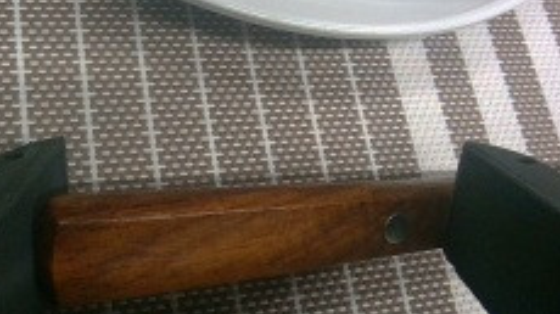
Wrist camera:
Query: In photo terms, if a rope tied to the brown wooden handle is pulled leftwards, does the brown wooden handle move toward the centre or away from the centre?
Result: away from the centre
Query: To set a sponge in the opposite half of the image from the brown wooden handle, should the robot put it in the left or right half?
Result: right
